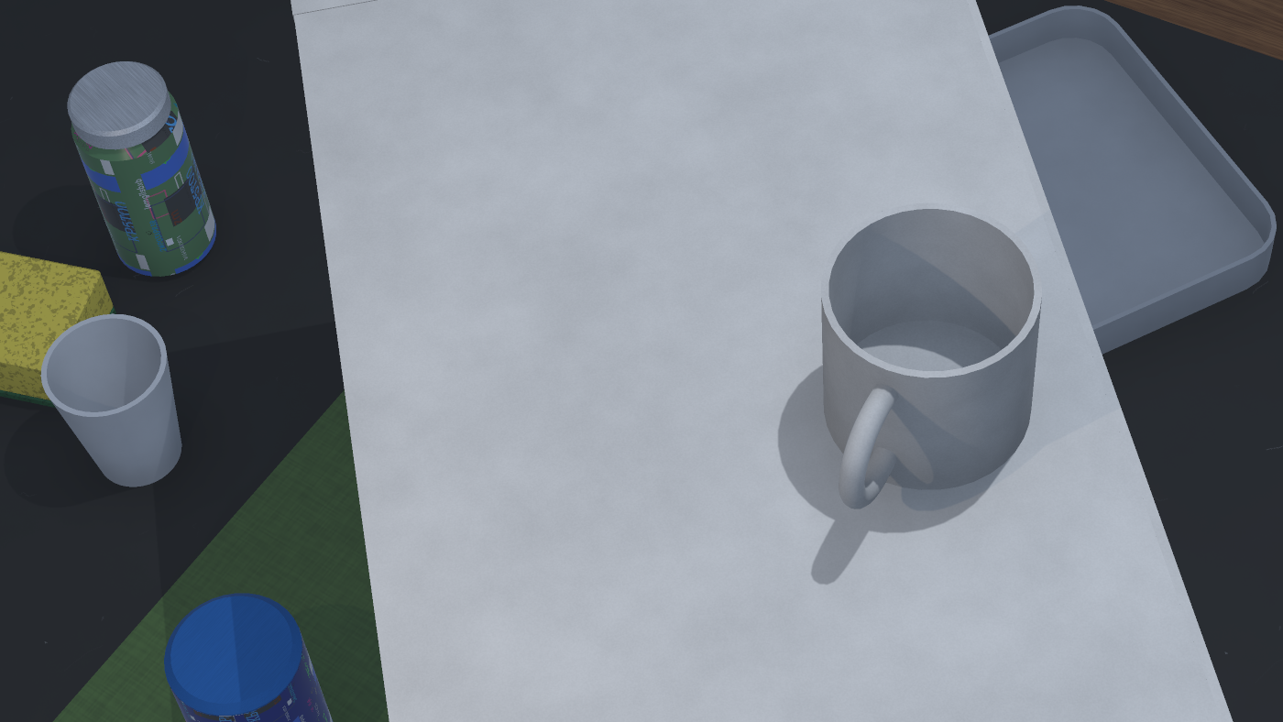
Is the mug at column 927, row 320 set back farther from the camera than the jar at column 141, row 168? no
Where along the depth axis is the cup at column 112, row 379, counting from the camera? Answer in centimeters. Answer in a sentence. The scene depth at the cup at column 112, row 379 is 141 centimetres.
What's the camera depth reading for the surface at column 292, row 673? Answer in centimeters. Answer in a sentence. The scene depth at the surface at column 292, row 673 is 120 centimetres.
From this vantage point, how far off is the surface at column 137, row 117? Answer in centimeters. Answer in a sentence. From the look of it, the surface at column 137, row 117 is 140 centimetres from the camera.
Would you say the surface at column 162, row 475 is behind the surface at column 947, row 316, depth-wise, from the camera's view? yes
